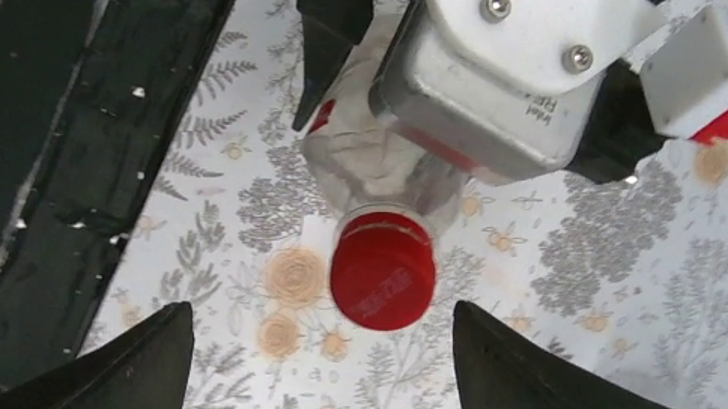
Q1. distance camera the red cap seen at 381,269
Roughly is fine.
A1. approximately 16 centimeters

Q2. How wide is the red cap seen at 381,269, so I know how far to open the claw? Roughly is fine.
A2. approximately 3 centimeters

